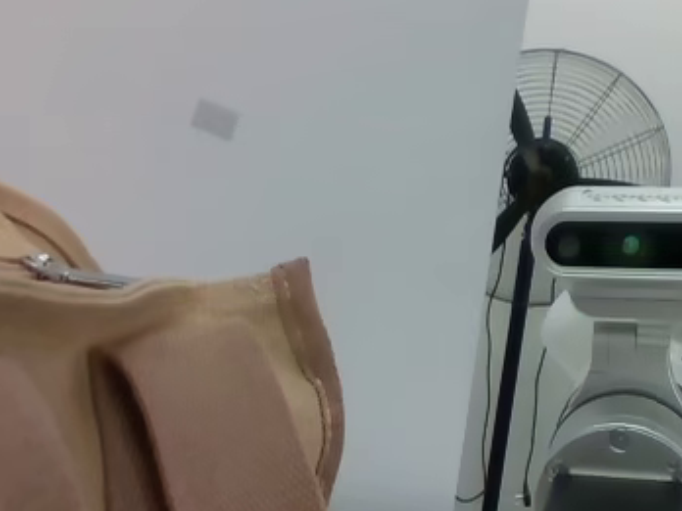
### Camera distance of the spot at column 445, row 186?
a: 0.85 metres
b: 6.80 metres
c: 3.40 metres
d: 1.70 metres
a

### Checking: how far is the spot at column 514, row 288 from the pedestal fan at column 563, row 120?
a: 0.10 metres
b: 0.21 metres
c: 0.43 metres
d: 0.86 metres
c

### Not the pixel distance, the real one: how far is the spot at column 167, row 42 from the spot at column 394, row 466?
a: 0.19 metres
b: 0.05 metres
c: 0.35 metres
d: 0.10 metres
c

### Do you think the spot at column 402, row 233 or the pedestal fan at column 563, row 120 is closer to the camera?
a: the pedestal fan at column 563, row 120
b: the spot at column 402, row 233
b

